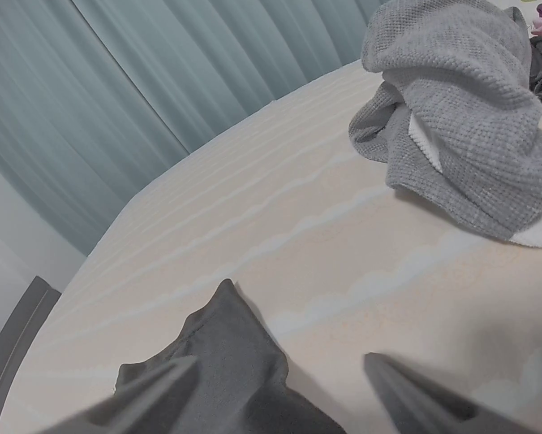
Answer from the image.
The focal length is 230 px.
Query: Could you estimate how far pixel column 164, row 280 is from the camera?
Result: Approximately 25.4 centimetres.
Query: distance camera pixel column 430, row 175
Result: Approximately 11.5 centimetres.
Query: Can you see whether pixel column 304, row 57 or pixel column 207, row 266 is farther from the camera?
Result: Pixel column 304, row 57.
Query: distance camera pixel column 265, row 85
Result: Approximately 111.7 centimetres.
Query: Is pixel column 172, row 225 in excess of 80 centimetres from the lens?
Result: No.
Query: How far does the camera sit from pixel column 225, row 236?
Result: Approximately 24.9 centimetres.
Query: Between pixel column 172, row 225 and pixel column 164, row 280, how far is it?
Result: Approximately 15.3 centimetres.
